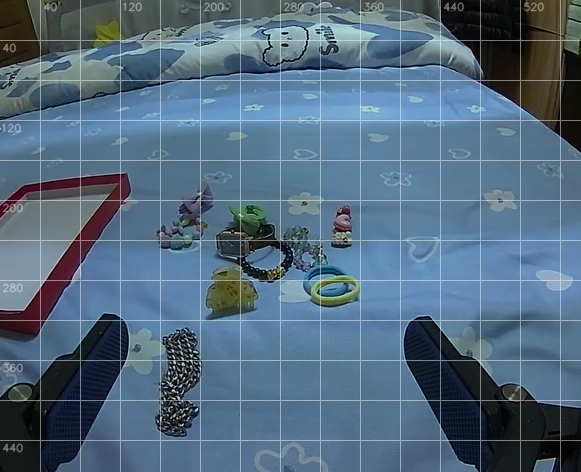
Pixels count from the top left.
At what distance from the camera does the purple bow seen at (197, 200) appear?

~40.8 cm

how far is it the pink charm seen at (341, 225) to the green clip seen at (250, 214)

~9.8 cm

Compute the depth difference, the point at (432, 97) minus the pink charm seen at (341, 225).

~38.3 cm

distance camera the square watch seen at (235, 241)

~34.4 cm

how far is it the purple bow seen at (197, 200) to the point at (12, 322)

~24.8 cm

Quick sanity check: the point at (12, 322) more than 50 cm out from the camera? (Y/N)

N

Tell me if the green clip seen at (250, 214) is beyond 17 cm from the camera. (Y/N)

Y

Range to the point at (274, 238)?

~36.7 cm

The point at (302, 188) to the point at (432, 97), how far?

~51.1 cm

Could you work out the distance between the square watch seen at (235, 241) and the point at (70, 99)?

~105.5 cm

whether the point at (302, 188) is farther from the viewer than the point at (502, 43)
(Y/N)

N

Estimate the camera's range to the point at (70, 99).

~99.0 cm

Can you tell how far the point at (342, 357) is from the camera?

~23.9 cm

